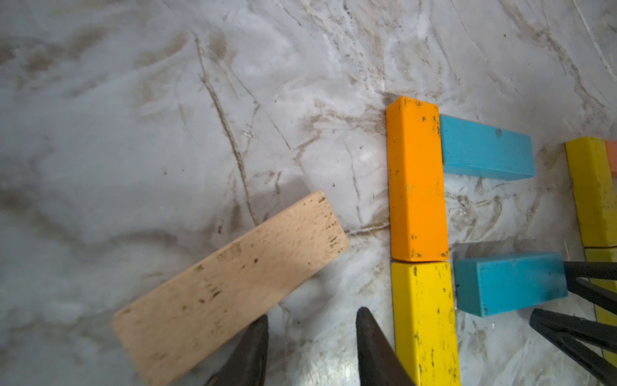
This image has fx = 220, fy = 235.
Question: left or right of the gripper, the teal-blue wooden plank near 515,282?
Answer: right

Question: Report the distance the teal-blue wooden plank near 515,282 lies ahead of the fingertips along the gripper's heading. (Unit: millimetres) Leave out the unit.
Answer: 36

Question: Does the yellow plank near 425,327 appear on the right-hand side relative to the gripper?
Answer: Yes.

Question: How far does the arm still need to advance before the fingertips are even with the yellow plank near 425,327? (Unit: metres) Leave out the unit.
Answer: 0.008

